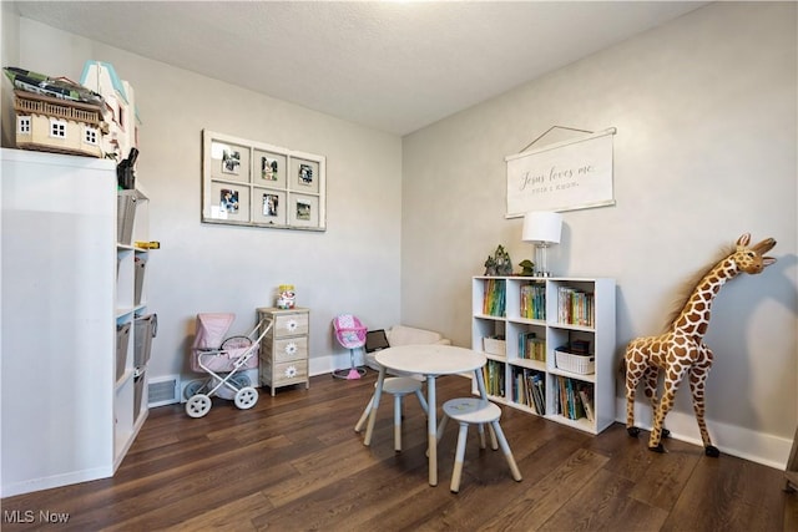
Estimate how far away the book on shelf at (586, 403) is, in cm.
239.5
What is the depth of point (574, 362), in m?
2.432
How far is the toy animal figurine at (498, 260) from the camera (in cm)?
305.1
